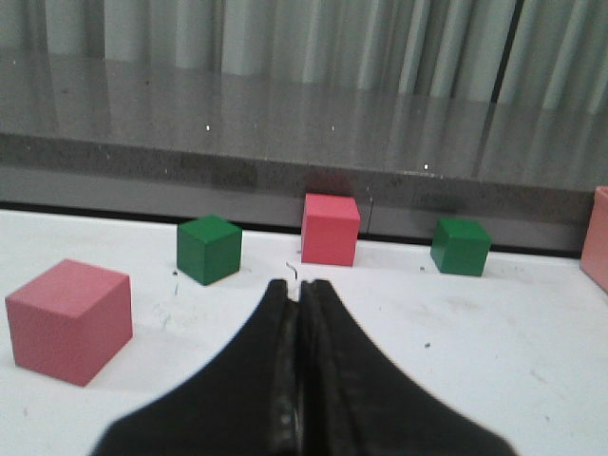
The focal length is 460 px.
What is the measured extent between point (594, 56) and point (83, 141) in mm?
1160

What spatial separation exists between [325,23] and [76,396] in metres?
0.97

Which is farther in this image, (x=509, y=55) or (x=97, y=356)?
(x=509, y=55)

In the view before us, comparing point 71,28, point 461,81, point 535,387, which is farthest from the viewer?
point 461,81

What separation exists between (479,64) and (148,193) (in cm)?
89.3

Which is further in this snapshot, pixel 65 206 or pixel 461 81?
pixel 461 81

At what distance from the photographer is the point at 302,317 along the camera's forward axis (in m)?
0.11

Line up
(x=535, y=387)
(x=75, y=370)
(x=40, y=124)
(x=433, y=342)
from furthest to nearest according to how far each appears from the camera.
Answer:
(x=40, y=124) > (x=433, y=342) > (x=535, y=387) > (x=75, y=370)

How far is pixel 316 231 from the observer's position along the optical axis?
508 millimetres

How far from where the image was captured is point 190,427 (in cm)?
5.8

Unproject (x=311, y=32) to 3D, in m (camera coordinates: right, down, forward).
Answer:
(0.015, -0.403, 1.083)

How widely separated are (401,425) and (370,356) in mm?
21

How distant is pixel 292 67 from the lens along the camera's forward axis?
1.13 metres

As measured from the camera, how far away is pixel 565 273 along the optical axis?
1.878 feet

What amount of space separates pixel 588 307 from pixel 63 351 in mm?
505

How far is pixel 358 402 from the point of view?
0.07 m

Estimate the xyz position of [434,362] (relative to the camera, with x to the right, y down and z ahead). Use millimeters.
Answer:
(110, 131, 396)

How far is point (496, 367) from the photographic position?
1.310 ft

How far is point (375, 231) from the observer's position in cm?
59.3

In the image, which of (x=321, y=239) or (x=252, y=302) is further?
(x=321, y=239)

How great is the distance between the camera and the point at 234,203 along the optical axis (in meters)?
0.58

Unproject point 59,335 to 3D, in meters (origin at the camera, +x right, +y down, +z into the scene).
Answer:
(-0.168, 0.088, 0.322)

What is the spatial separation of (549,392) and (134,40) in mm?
1063
